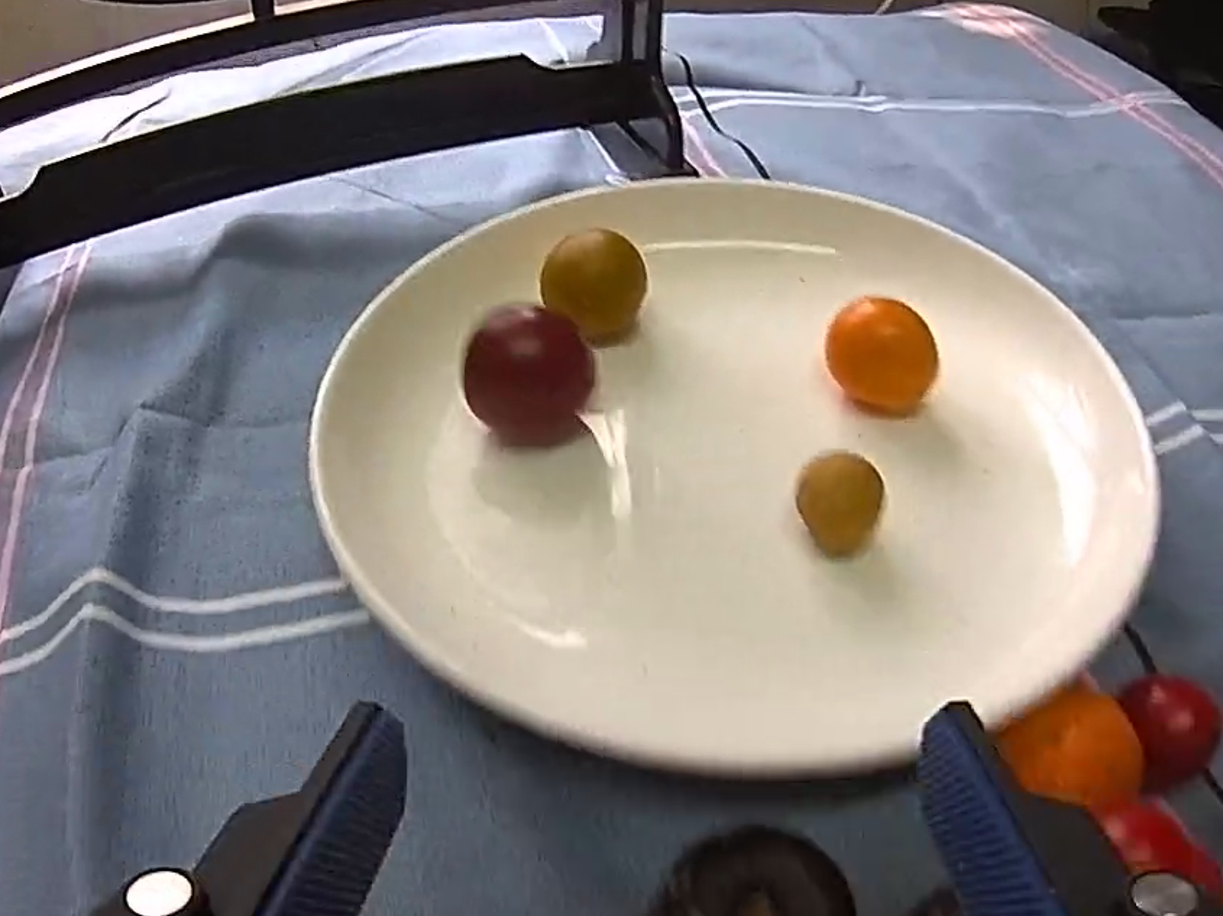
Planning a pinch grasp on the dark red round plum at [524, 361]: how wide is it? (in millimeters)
Somewhere near 40 mm.
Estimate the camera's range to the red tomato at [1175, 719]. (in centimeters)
About 19 cm from the camera.
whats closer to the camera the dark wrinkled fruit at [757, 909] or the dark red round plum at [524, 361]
I'd say the dark wrinkled fruit.
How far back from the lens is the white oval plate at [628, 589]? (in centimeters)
Maybe 24 cm.
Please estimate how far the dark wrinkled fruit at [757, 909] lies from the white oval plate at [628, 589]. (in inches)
About 4 in apart.
